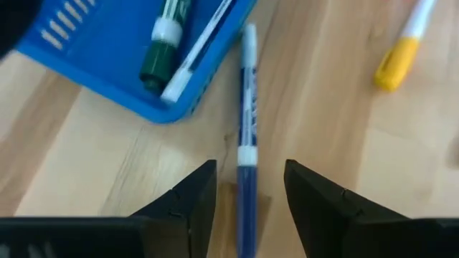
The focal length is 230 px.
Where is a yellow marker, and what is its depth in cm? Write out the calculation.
Pixel: (398, 61)
Endpoints: (397, 38), (417, 50)
Size in pixels = sqrt((417 - 397)**2 + (50 - 38)**2) = 23 px
Physical size ~ 1.4 cm
Depth = focal length * physical size / size in pixels = 230 * 1.4 / 23 = 14.0 cm
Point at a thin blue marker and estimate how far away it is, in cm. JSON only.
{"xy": [247, 122], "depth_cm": 13.4}
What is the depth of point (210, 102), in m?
0.144
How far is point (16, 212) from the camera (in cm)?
12.7
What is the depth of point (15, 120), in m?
0.138
